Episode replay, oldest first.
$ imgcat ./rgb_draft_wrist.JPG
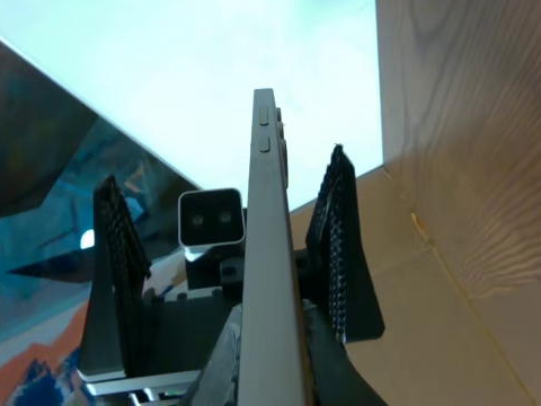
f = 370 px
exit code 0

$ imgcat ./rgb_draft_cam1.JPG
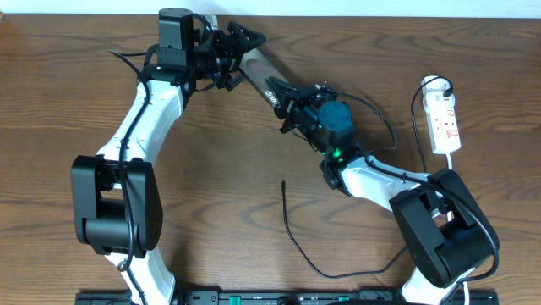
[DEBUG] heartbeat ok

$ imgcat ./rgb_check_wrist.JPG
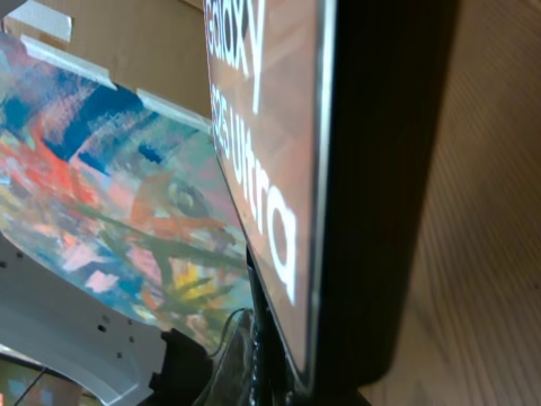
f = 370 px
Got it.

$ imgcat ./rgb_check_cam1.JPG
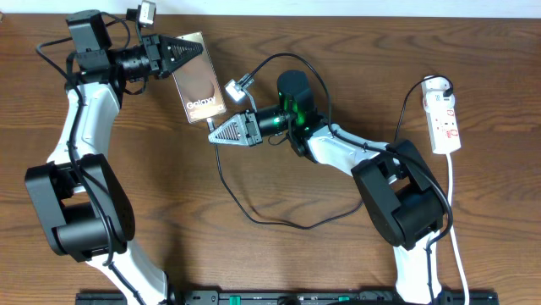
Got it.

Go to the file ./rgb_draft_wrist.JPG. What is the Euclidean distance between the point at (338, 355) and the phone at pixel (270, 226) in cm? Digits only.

3.8

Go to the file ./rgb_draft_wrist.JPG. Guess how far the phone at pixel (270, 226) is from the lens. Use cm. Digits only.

9.7

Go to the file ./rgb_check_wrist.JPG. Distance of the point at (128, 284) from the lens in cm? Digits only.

127.8

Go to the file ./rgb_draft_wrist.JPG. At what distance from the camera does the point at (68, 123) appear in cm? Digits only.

48.3

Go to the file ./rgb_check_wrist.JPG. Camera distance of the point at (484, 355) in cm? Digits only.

22.5

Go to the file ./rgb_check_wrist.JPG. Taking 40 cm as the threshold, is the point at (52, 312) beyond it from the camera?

no

